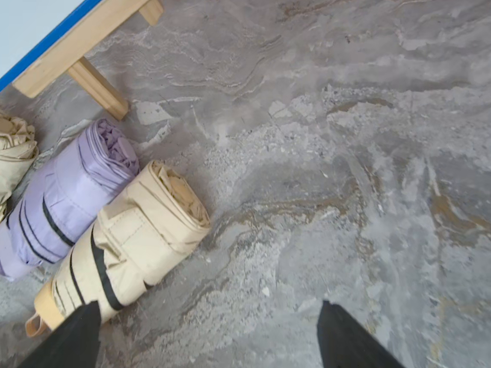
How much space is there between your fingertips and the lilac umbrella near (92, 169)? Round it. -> 16 cm
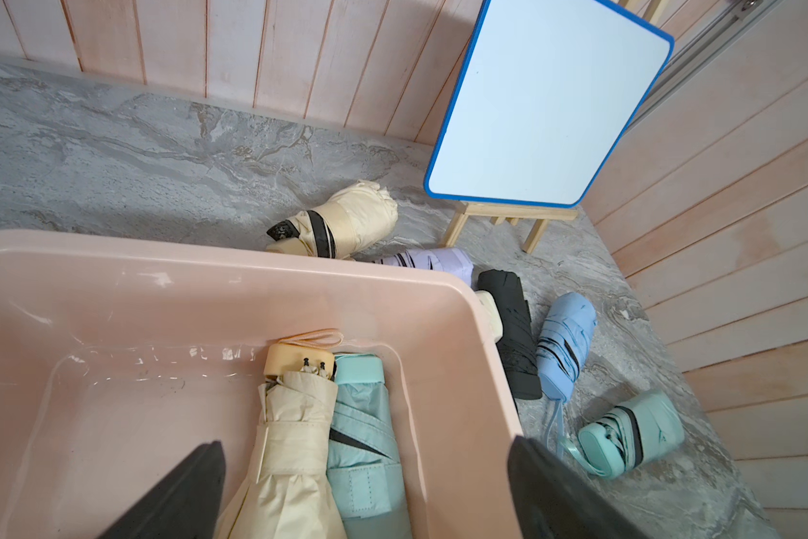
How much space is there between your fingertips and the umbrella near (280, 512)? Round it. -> 14 cm
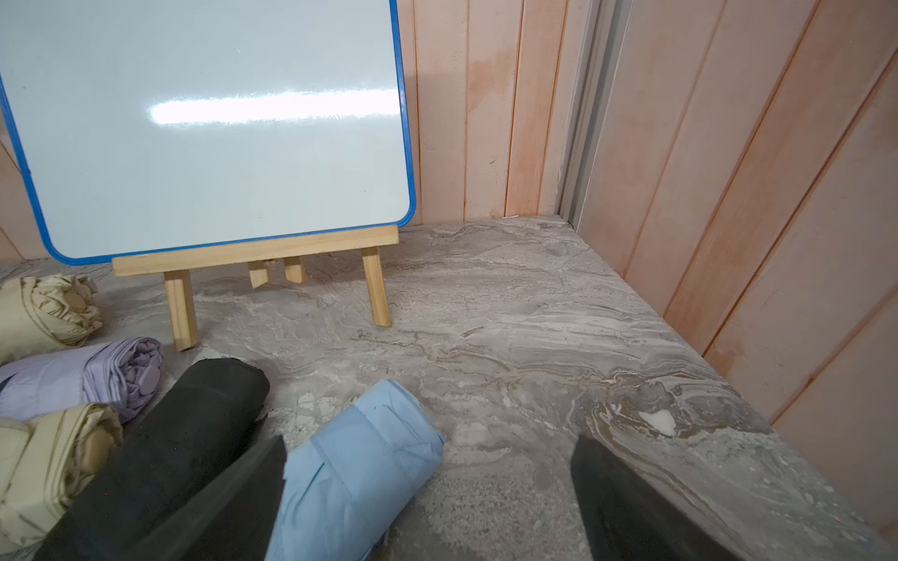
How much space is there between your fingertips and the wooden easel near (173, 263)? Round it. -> 26 cm
